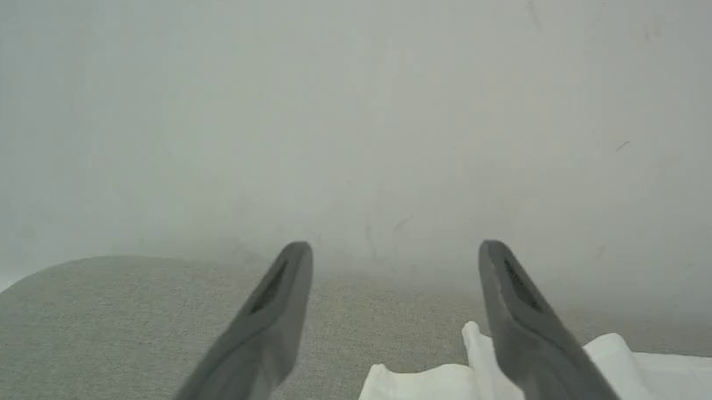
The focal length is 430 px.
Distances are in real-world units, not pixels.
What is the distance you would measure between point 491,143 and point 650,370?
0.768 ft

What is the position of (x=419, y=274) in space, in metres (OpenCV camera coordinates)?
(0.076, 0.090, 0.513)

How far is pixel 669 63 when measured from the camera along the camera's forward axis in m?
0.342

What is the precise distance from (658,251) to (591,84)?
0.704ft

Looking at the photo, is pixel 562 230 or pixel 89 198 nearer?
pixel 562 230

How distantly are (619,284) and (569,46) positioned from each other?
288mm

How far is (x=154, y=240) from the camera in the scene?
0.560 m

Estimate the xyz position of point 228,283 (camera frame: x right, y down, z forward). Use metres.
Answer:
(-0.111, 0.074, 0.398)

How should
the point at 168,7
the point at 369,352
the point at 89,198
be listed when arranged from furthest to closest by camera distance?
the point at 89,198 → the point at 168,7 → the point at 369,352

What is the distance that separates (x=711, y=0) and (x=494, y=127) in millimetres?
206

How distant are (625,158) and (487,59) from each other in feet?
0.561

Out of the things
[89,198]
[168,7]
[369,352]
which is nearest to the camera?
[369,352]

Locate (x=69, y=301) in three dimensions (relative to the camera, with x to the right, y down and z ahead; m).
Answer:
(-0.233, 0.083, 0.378)

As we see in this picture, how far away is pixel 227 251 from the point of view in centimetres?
54.6

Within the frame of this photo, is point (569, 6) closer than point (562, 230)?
Yes

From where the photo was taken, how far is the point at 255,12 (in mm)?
392

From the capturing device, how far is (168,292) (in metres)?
0.388

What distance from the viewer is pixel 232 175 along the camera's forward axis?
0.489 metres

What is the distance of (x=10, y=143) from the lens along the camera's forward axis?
0.519 meters

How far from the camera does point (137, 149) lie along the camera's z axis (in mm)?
492

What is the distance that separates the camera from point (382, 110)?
41.7cm

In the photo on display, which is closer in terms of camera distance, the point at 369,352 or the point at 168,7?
the point at 369,352

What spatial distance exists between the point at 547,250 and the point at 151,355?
389mm
